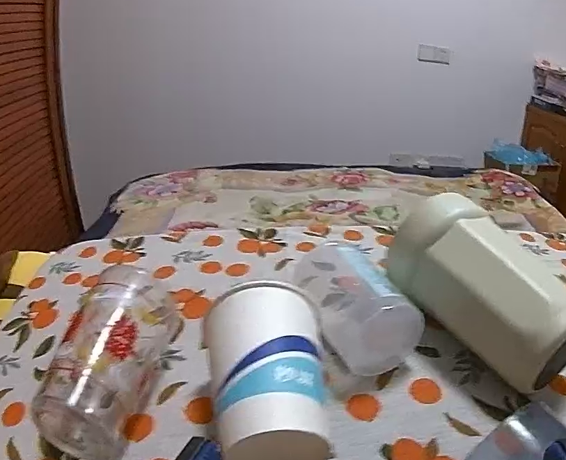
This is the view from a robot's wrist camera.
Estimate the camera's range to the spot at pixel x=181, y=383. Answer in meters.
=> 0.254 meters or so.
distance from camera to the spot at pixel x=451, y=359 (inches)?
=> The depth is 10.3 inches.
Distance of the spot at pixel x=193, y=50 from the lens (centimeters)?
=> About 199.9 centimeters from the camera.
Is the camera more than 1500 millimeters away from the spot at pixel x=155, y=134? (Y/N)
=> Y
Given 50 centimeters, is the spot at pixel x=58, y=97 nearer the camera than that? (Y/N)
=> N
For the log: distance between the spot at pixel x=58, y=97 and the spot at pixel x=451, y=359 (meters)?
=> Estimated: 1.260 meters.
